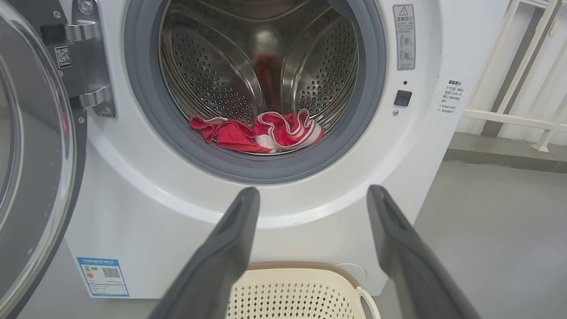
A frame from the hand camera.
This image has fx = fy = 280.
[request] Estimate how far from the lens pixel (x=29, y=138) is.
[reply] That's 277 mm.
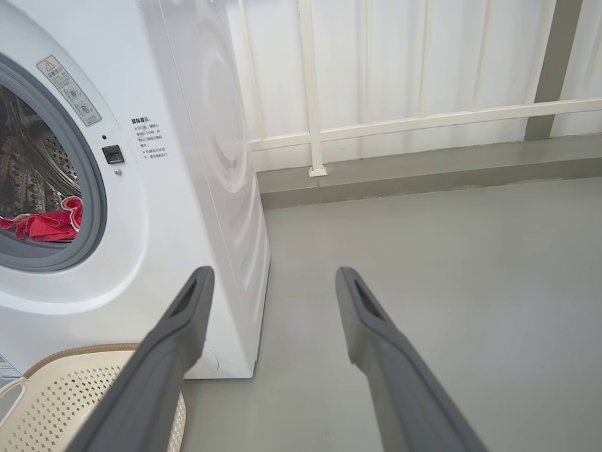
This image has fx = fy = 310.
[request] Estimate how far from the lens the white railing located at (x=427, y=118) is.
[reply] That's 1096 mm.
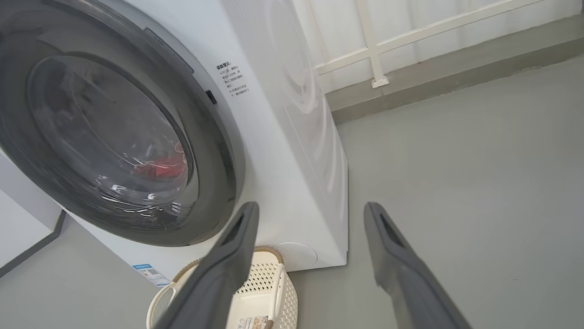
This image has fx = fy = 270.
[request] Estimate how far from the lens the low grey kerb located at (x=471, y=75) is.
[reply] That's 939 mm.
